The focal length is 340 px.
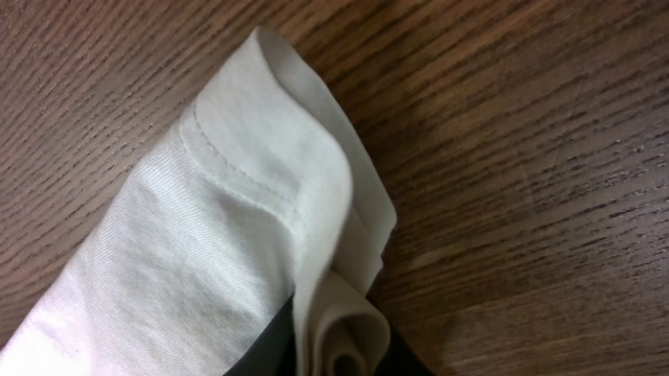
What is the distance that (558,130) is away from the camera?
0.070 meters

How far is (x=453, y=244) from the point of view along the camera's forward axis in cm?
8.4

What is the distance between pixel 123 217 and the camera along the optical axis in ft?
0.311

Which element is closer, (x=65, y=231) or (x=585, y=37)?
(x=585, y=37)

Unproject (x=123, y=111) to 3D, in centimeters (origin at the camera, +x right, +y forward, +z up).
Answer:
(-5.8, 9.4, 2.1)

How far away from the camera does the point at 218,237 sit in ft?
0.286

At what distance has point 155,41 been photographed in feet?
0.278

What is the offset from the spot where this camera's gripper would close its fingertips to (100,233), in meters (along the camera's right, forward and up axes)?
(-0.069, 0.006, 0.021)

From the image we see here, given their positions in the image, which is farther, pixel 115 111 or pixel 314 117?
pixel 115 111

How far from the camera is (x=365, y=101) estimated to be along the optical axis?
0.255ft

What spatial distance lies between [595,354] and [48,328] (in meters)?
0.178

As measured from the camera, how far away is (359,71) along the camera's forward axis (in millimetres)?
76

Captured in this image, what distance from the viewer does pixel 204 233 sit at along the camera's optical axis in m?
0.088

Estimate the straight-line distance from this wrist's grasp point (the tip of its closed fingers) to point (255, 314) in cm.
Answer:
2.1

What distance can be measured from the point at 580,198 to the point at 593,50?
3.0 cm

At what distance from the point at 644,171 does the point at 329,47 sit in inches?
2.78

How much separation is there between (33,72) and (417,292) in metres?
0.126

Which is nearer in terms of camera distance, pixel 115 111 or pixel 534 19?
pixel 534 19

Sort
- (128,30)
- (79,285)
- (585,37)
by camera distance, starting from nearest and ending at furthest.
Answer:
(585,37) < (128,30) < (79,285)

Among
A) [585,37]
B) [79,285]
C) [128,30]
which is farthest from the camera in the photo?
[79,285]

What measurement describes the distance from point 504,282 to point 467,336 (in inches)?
0.77

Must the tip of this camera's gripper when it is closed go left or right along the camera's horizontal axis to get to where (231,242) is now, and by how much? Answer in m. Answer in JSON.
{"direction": "left", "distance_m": 0.025}

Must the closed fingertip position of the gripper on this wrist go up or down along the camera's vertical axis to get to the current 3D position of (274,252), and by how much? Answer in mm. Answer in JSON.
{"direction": "up", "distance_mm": 18}

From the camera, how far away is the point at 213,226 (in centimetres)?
8.6

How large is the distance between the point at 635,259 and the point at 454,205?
1.60 inches

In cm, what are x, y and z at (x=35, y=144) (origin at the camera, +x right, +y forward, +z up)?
(-9.4, 10.6, 1.3)

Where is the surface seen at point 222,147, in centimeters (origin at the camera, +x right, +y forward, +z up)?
(-2.5, 7.9, 0.9)
